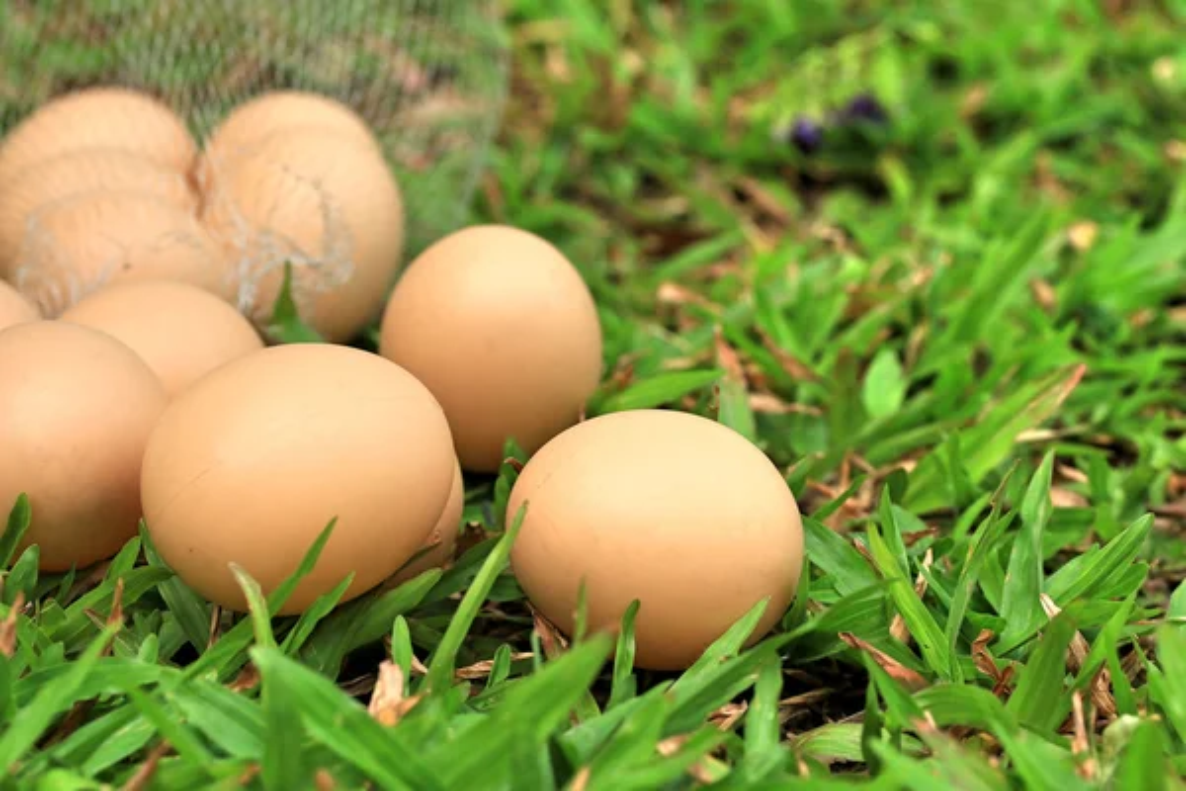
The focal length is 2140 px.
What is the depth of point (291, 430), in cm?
37.7
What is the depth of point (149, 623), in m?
0.404
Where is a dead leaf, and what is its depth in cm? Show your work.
Position in the image: (1078, 665)
Edges: (1044, 594), (1115, 716)
Span in the image = √((1115 - 1044)² + (716 - 594)²) = 141 px
Physical span ≈ 2.6 cm
Depth = focal length · physical span / span in the image = 2140 · 2.6 / 141 = 39.5 cm
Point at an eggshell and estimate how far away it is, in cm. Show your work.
Position in the image: (297, 471)
Edges: (147, 507), (447, 436)
Span in the image = √((447 - 147)² + (507 - 436)²) = 308 px
Physical span ≈ 5.5 cm
Depth = focal length · physical span / span in the image = 2140 · 5.5 / 308 = 38.2 cm
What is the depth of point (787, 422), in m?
0.503
